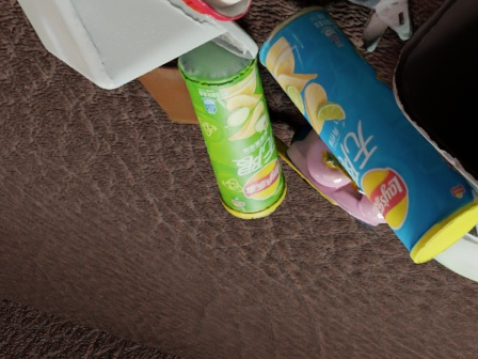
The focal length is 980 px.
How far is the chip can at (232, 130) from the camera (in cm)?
95.3
